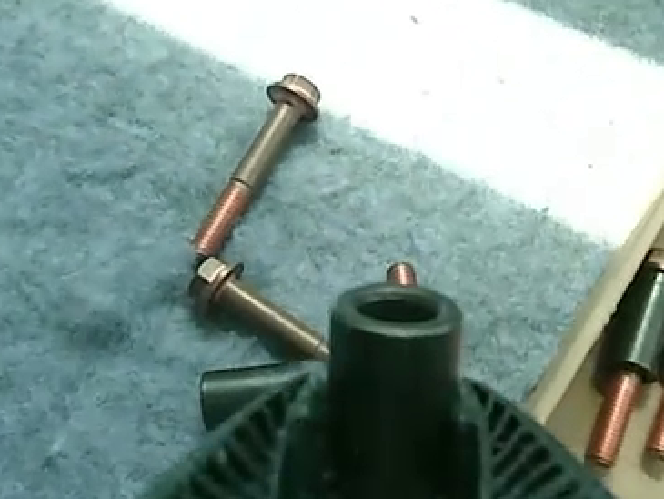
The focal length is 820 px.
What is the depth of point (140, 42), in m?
0.310
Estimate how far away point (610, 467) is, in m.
0.259
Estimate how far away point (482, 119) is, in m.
0.314
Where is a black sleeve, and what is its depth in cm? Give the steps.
Pixel: (395, 336)
Endpoints: (329, 410), (455, 412)
Apparent size = √((455 − 329)² + (412 − 410)²) = 126 px
Physical size ≈ 1.8 cm
Depth = focal length × physical size ÷ apparent size = 820 × 1.8 ÷ 126 = 11.7 cm
